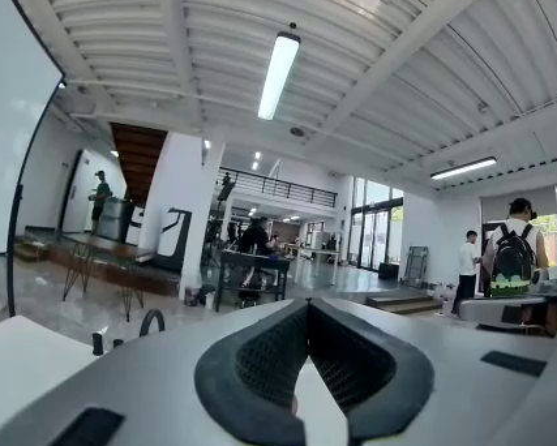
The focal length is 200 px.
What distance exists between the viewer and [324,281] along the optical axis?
4.504 metres

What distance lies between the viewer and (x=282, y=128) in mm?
3112

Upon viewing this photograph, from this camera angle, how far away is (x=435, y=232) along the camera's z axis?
4.346 meters

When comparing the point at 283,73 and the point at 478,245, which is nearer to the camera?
the point at 283,73

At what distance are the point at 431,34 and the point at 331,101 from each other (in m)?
1.444

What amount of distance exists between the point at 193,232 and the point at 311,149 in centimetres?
243.6

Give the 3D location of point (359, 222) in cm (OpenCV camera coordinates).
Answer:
(255.3, 1.1, 590.9)

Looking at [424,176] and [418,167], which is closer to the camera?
[418,167]

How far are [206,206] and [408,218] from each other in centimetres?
549.6

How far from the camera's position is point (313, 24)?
1.176m

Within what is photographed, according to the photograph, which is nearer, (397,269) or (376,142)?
(376,142)

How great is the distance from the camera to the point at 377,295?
3855 mm

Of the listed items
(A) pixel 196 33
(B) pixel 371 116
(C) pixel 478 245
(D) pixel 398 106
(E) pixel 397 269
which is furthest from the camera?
(E) pixel 397 269

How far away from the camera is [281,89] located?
172.1 centimetres

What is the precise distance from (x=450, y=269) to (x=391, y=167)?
9.944 feet

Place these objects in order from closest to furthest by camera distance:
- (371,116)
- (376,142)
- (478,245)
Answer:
(371,116)
(376,142)
(478,245)

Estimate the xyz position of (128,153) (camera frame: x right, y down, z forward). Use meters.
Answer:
(-3.431, -1.464, 3.832)

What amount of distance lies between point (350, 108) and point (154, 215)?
3523 millimetres

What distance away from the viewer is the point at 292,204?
5.700m

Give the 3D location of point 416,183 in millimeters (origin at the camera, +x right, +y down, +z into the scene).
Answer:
(3498, -966, 4189)

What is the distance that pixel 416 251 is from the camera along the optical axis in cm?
483.9

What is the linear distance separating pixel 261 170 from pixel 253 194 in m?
0.905

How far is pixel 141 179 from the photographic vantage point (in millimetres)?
4349
